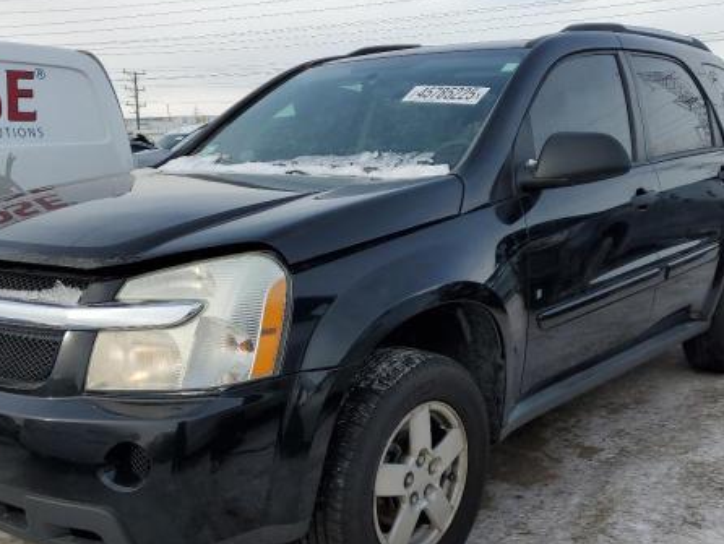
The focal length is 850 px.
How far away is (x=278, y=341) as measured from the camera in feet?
6.42

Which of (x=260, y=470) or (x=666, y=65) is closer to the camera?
(x=260, y=470)

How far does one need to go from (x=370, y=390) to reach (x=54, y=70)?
362 cm

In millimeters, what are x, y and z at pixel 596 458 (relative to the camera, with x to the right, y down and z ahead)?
(943, 752, 3421)

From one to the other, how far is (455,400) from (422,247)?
44 cm

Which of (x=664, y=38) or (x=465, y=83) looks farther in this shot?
(x=664, y=38)

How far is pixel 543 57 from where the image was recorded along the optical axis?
120 inches

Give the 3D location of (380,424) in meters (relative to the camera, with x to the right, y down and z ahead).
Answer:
(0.05, 0.39, 2.16)

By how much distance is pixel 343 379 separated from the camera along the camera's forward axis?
6.78 ft

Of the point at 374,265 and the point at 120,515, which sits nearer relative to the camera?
the point at 120,515

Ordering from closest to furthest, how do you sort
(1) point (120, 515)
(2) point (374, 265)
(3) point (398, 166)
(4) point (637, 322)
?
(1) point (120, 515), (2) point (374, 265), (3) point (398, 166), (4) point (637, 322)

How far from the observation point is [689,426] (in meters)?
3.79

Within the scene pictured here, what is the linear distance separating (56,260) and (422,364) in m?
0.98

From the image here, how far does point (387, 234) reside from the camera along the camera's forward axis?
2.27m

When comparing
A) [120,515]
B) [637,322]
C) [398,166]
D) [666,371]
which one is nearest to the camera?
[120,515]

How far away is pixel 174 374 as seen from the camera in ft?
6.25

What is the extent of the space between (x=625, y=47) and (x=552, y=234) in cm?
118

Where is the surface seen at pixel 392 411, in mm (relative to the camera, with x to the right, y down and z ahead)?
(77, 359, 2179)

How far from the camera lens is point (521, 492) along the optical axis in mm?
3087

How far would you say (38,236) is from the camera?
7.07 ft

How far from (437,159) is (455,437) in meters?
0.87

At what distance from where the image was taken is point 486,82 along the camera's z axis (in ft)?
9.78

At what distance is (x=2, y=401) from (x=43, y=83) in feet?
11.0
